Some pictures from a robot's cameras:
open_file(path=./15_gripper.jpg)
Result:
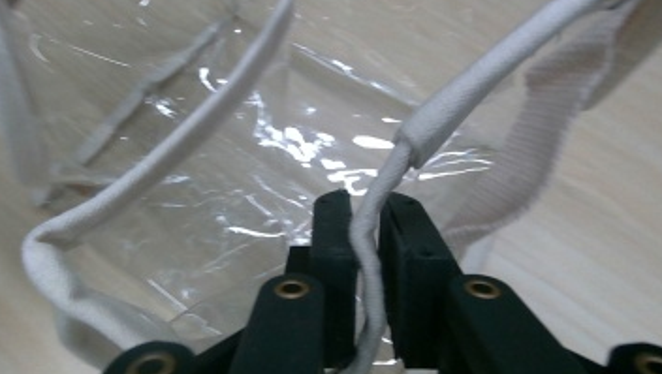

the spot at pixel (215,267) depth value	9 in
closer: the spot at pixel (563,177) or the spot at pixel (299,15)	the spot at pixel (563,177)
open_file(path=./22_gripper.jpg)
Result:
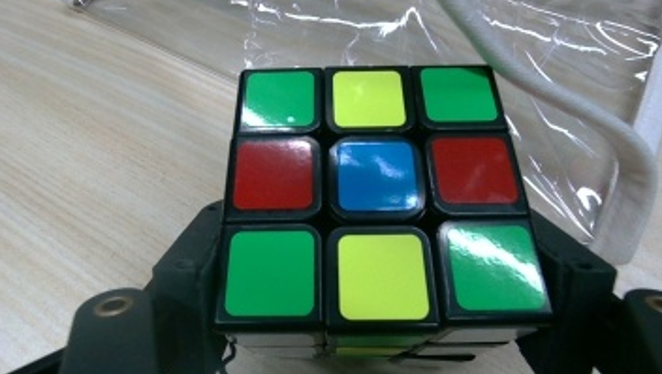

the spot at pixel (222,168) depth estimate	6 in
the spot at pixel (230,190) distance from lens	3 in
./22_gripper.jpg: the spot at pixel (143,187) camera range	6 in
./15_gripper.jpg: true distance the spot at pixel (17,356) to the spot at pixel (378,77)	11 in
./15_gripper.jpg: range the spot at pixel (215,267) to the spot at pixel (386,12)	9 in
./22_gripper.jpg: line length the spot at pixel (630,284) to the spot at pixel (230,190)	5 in
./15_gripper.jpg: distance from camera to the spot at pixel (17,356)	8 in
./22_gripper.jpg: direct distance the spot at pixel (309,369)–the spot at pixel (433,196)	3 in
